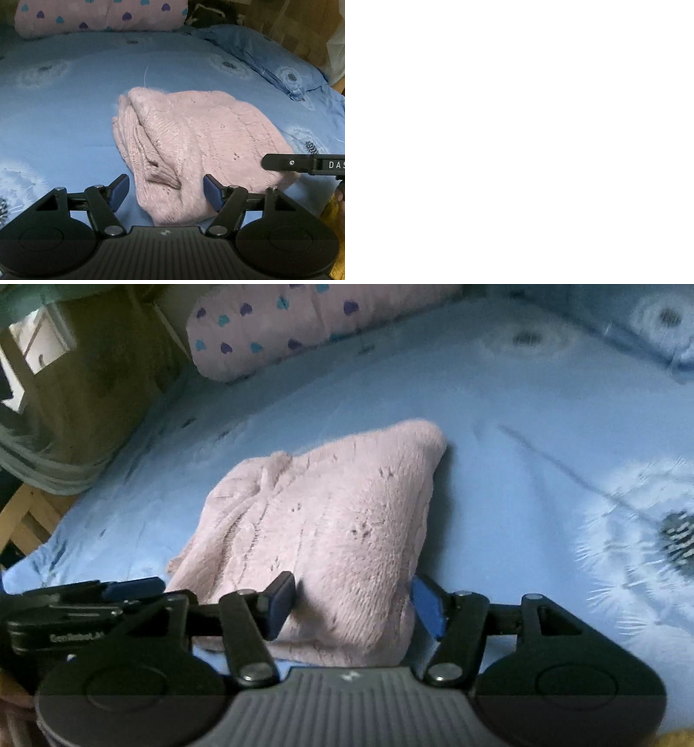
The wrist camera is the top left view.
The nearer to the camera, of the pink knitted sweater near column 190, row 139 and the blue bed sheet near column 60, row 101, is the pink knitted sweater.
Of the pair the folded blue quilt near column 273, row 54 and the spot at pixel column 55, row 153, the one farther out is the folded blue quilt near column 273, row 54.
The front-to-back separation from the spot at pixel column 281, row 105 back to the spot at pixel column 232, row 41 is 28.5 cm.
